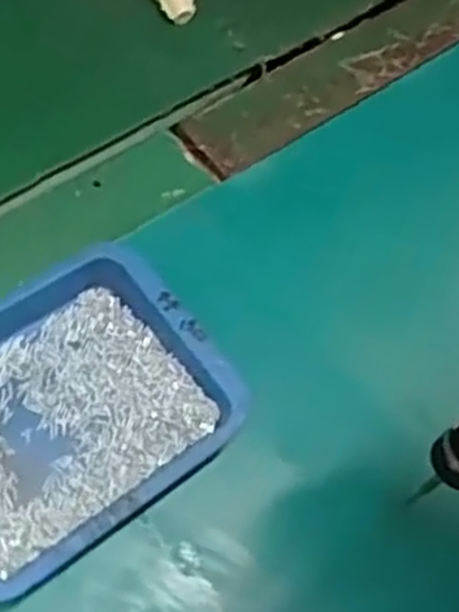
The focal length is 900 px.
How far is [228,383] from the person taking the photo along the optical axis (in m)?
0.439

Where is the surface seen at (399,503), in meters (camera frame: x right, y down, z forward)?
(0.085, 0.099, 0.464)

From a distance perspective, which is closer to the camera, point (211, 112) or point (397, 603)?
point (397, 603)

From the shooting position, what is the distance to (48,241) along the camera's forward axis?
48.7 cm

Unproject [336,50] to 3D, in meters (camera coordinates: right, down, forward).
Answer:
(0.071, -0.171, 0.592)

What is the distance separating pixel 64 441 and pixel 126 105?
0.273 metres

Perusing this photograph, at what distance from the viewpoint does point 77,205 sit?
49.4 cm

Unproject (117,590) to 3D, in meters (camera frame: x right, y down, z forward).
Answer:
(-0.050, 0.126, 0.403)

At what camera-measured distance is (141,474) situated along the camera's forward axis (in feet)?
1.379

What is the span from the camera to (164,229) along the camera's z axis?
19.90 inches

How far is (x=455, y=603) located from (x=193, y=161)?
0.897 ft

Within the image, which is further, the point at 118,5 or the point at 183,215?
the point at 118,5

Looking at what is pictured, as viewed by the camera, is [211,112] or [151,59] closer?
[211,112]

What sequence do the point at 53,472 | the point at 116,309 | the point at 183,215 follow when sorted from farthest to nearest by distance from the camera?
the point at 183,215, the point at 116,309, the point at 53,472

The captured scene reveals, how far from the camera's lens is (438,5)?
2.072 feet

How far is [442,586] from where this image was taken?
45.5cm

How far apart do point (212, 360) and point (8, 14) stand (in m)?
0.281

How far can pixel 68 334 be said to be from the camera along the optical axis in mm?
447

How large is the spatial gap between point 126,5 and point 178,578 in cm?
36.6

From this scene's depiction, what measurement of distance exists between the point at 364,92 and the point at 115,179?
18.1 cm

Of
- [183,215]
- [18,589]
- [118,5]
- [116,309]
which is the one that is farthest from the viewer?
[118,5]

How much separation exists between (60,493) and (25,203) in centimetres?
16.5

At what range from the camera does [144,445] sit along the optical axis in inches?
16.80
